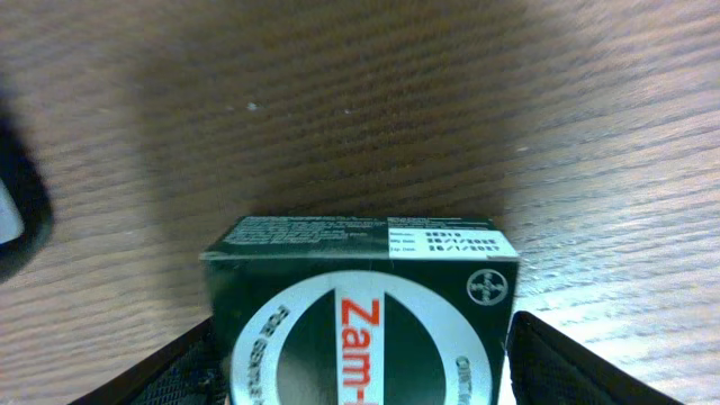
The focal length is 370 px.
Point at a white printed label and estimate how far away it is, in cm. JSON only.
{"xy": [416, 243], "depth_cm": 7.6}
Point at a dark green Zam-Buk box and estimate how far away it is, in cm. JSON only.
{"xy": [363, 302], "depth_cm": 7.2}
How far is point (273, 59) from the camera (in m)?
0.085
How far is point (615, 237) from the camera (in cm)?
9.3
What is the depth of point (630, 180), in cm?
8.8
